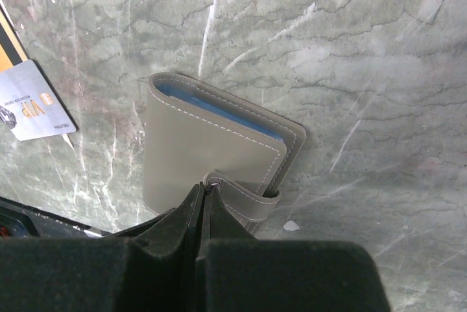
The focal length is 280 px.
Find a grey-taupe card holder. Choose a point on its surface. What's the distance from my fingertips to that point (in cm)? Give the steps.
Where the fingertips would meet: at (205, 190), depth ≈ 14.9 cm
Grey-taupe card holder: at (220, 142), depth ≈ 13.9 cm
Ahead = object depth − fingertip depth = 13.9 − 14.9 = -1.0 cm
Right of the fingertips ≈ 0.8 cm
Down from the fingertips ≈ -2.5 cm
Total distance = √(ahead² + right² + down²) = √((-1.0)² + 0.8² + (-2.5)²) = 2.8 cm
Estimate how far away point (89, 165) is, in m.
0.23
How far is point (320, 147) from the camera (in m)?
0.14
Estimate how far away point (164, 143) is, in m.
0.16
